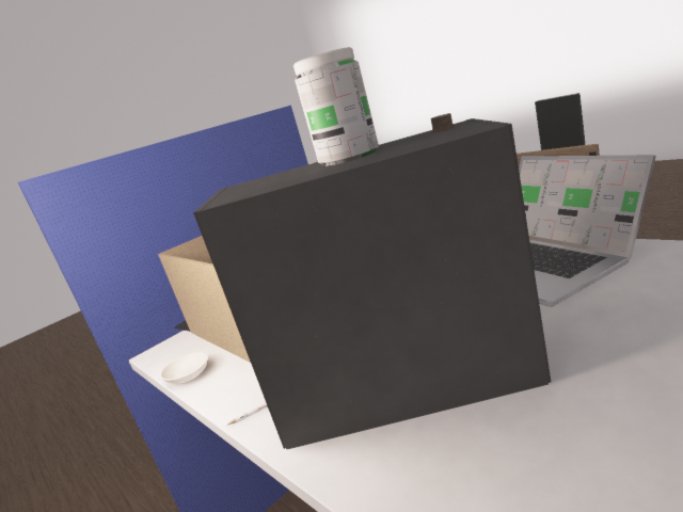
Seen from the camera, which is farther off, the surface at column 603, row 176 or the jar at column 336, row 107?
The surface at column 603, row 176 is further away.
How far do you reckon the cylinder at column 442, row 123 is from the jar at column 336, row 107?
roughly 157mm
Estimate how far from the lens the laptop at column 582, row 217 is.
I'd estimate 1041mm.
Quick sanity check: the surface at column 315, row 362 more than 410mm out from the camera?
yes
